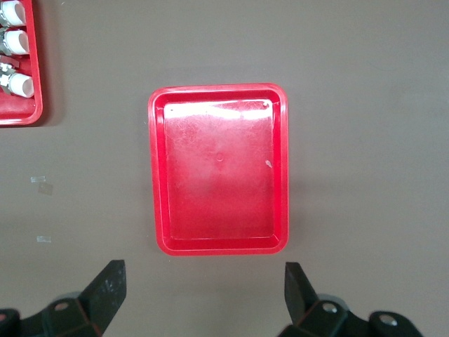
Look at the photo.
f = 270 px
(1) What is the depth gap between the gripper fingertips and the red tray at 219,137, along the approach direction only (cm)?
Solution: The red tray at 219,137: 39.5 cm.
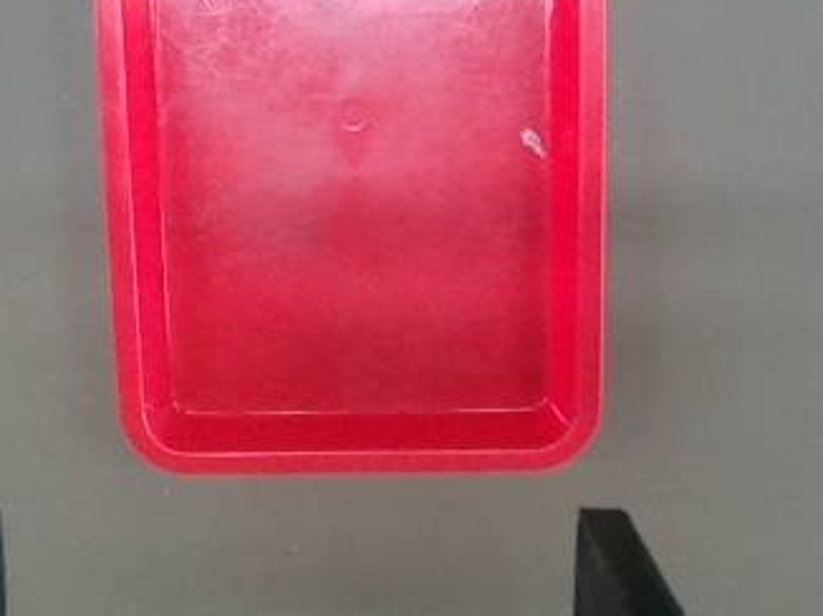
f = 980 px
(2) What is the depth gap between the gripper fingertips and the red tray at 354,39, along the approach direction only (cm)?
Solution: The red tray at 354,39: 38.5 cm.
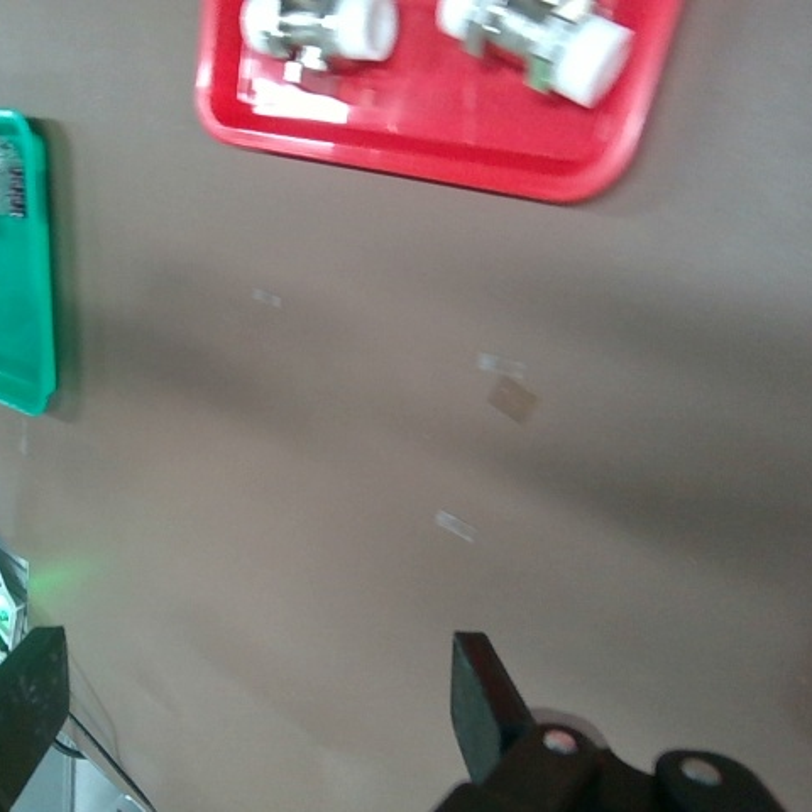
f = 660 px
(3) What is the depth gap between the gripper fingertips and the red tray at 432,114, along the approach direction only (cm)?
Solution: The red tray at 432,114: 30.6 cm.
